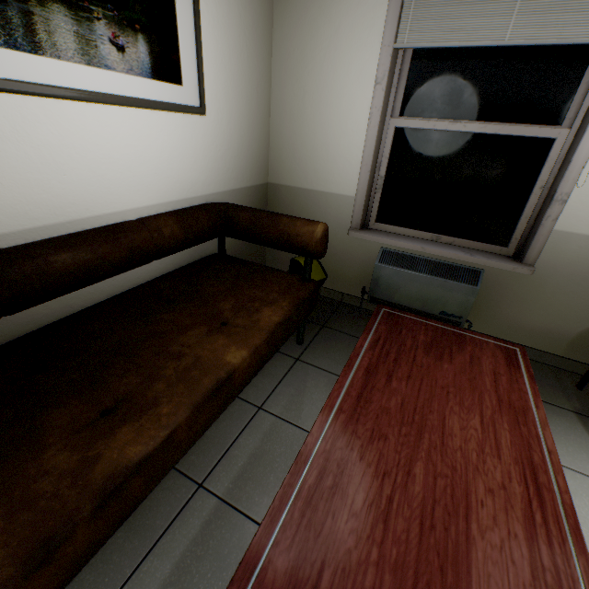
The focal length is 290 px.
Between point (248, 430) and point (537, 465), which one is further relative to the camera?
point (248, 430)

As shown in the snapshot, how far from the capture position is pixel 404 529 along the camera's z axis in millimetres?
798

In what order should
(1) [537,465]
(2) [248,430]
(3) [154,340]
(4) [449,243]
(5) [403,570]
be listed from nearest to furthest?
(5) [403,570] → (1) [537,465] → (3) [154,340] → (2) [248,430] → (4) [449,243]

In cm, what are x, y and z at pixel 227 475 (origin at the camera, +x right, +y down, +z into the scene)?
(-32, 86, 140)

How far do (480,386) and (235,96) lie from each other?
2341mm

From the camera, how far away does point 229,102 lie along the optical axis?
6.77 feet

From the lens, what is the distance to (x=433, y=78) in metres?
2.08

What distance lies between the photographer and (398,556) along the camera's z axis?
0.75m

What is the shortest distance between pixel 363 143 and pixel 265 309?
5.13 feet

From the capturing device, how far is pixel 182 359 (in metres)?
1.27

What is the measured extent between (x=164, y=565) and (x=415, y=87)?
3045 mm

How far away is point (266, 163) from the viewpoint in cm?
267

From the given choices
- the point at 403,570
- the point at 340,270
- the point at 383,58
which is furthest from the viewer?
the point at 340,270

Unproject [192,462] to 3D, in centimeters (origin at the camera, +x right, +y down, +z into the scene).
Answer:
(-50, 82, 144)

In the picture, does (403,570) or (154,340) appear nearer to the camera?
(403,570)

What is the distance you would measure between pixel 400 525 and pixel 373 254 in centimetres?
209

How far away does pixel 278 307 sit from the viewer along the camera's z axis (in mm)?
1696

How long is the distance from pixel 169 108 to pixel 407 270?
6.48 feet

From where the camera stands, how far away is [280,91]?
7.89ft

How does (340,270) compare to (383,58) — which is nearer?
(383,58)

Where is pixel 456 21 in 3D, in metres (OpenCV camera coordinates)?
(0.96, -1.63, 1.76)

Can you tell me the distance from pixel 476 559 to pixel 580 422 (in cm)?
170

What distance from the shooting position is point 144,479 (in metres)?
0.91
